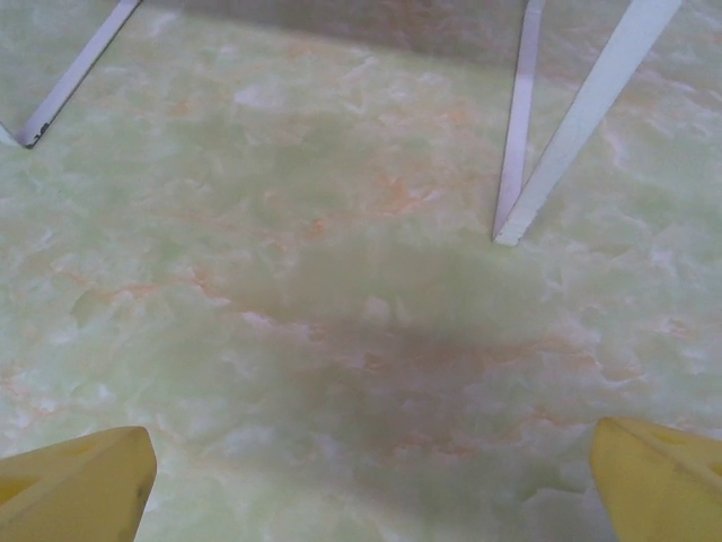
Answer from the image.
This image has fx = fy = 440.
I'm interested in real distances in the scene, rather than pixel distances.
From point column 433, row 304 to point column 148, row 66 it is twenty-four centimetres.
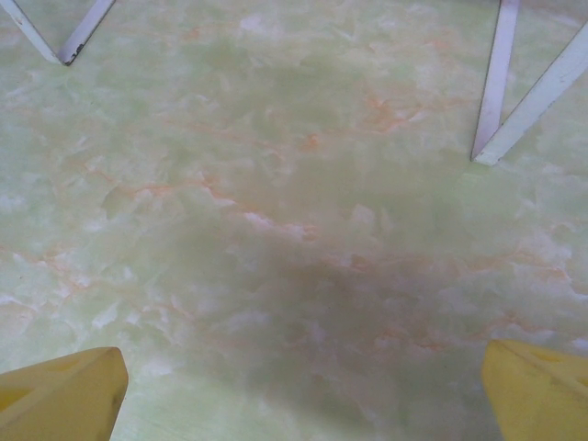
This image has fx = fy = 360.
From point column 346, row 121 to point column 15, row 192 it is twenty centimetres.
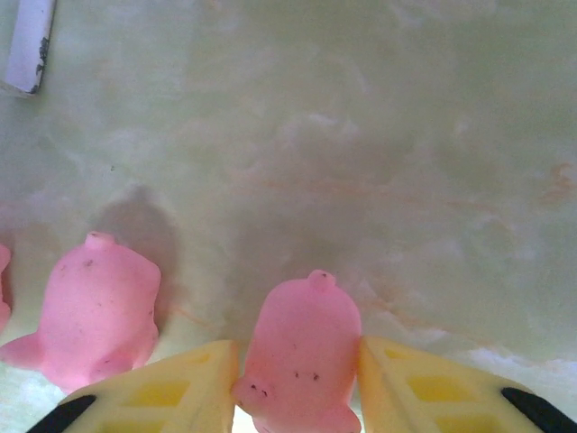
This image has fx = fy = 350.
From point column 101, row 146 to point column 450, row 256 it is twelve centimetres.
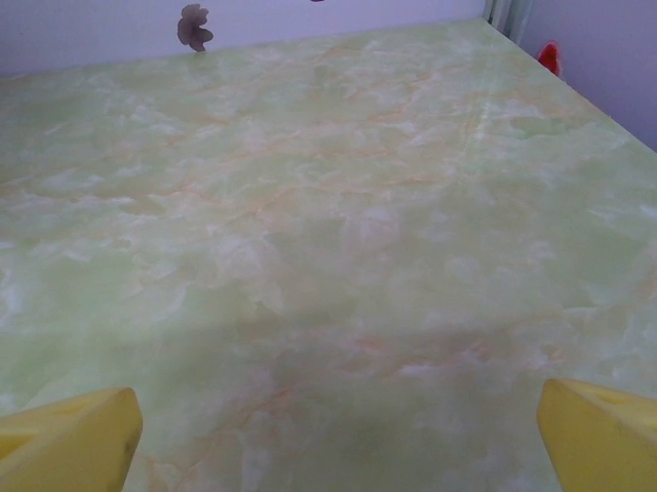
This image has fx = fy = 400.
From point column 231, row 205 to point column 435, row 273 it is thirteen centimetres.
